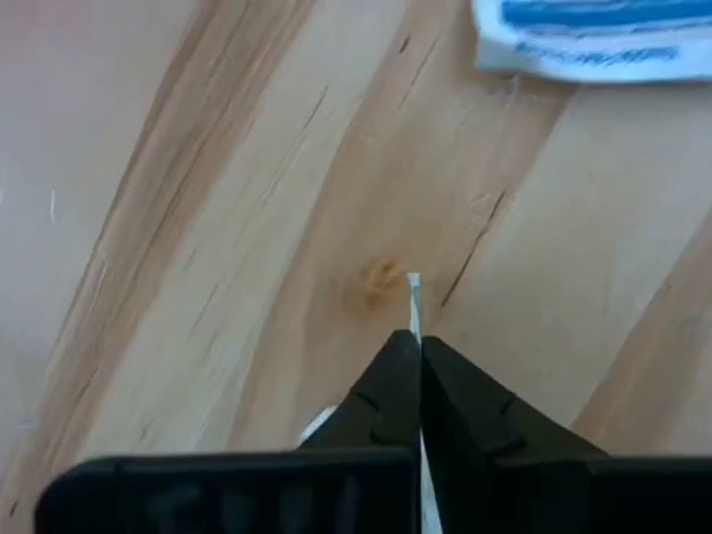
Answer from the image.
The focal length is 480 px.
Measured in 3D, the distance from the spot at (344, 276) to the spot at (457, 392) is five centimetres.
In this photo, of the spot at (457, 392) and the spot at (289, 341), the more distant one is the spot at (289, 341).
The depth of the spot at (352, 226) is twelve centimetres.
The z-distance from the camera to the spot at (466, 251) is twelve centimetres.
